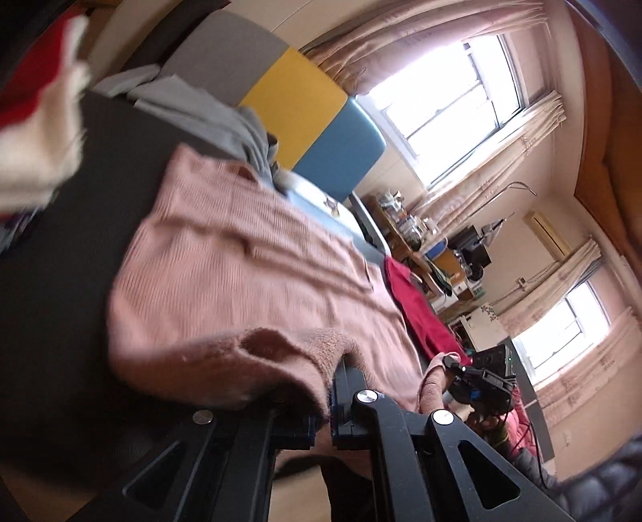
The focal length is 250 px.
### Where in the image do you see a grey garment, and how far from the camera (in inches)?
(208,115), 23 inches

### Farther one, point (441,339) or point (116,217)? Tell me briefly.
Farther: point (441,339)

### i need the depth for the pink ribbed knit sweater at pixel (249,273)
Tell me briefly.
The pink ribbed knit sweater at pixel (249,273) sits about 11 inches away.

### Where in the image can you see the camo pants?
I'd need a view that shows the camo pants, and this one doesn't.

